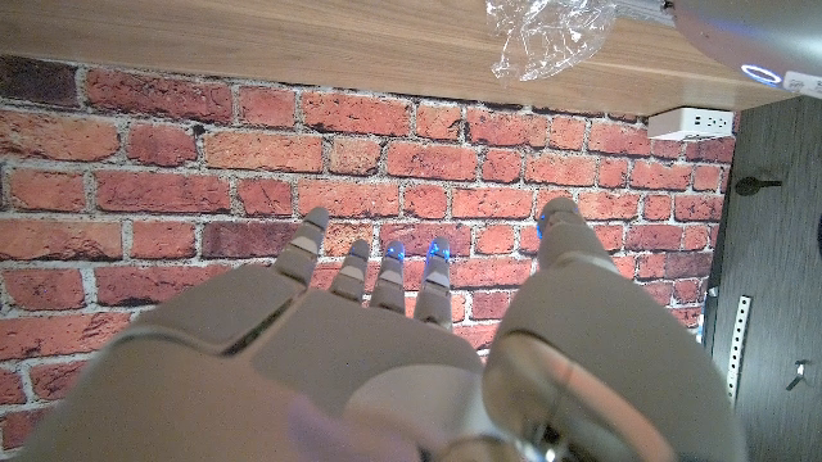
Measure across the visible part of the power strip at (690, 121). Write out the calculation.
Actual span ≈ 6.3 cm
Opposite edges: (690, 108), (690, 140)
Span in pixels = 140 - 108 = 32 px
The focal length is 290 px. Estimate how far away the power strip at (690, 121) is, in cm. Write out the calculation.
Depth = focal length · actual span / span in pixels = 290 · 6.3 / 32 = 57.1 cm
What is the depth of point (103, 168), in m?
0.427
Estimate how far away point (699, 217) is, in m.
0.724
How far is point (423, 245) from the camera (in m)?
0.557
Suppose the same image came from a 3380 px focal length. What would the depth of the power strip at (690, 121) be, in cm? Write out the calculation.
Depth = focal length · actual span / span in pixels = 3380 · 6.3 / 32 = 665.4 cm
